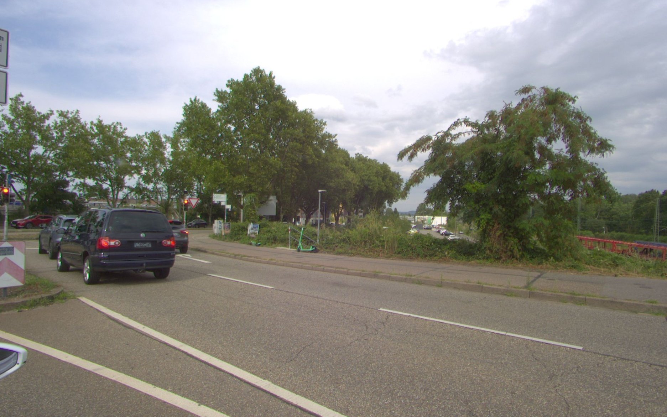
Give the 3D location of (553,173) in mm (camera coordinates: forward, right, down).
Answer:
(10397, 6588, -1000)

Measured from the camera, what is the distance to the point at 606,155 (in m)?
9.98

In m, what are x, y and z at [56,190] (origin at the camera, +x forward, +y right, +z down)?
(46.19, -36.35, -2.22)

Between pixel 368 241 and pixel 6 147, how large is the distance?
1796 inches

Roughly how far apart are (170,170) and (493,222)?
5987cm

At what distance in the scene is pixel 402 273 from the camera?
10.1 metres

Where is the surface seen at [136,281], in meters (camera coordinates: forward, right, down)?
(8.33, -4.68, 1.68)

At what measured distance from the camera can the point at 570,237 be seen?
11.1 meters

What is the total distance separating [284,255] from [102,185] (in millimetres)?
52418

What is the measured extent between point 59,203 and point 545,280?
55.7 metres

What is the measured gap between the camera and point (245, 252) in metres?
16.2

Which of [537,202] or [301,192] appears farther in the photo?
[301,192]

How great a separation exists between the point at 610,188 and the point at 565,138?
2203 mm

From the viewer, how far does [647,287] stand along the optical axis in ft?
25.6

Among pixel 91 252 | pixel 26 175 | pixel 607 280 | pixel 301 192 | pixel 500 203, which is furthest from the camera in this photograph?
pixel 301 192

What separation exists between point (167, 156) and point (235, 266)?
62.6 m

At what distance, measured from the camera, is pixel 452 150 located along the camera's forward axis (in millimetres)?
11169

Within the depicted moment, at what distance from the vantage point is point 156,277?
9.01 m

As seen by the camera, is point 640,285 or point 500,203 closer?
point 640,285

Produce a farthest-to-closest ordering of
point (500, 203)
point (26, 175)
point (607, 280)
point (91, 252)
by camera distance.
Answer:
point (26, 175), point (500, 203), point (607, 280), point (91, 252)

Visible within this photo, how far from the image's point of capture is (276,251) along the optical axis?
17.0 metres

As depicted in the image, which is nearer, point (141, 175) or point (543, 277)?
point (543, 277)

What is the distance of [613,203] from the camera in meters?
10.3
